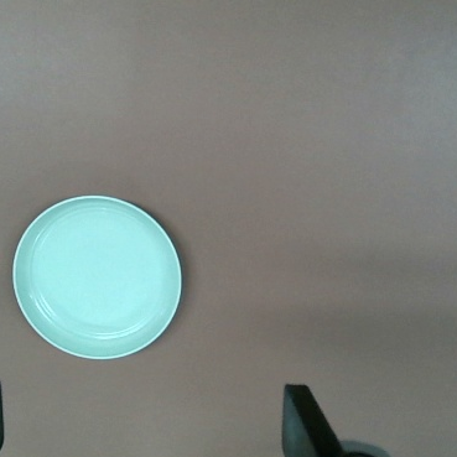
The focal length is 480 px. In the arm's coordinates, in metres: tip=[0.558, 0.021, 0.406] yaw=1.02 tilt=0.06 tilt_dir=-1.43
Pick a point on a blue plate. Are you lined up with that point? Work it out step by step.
Blue plate: at (97, 270)
Spot straight below the gripper: (182, 217)
Gap right in the picture ≈ -0.103 m
Gap up in the picture ≈ -0.065 m
Picture right, in the arm's axes = (cos(yaw), sin(yaw)) = (cos(1.02), sin(1.02)) = (0.523, 0.852)
Picture up, in the arm's axes = (-sin(yaw), cos(yaw)) = (-0.852, 0.523)
Move = gap right · picture right + gap up · picture up = -0.103 · (0.523, 0.852) + (-0.065) · (-0.852, 0.523) = (0.002, -0.122) m
Goal = tip + move = (0.558, 0.021) + (0.002, -0.122) = (0.560, -0.101) m
Distance to move = √(0.002² + (-0.122)²) = 0.122 m
Lined up (within 0.02 m)? 0.122 ≥ 0.02, so no
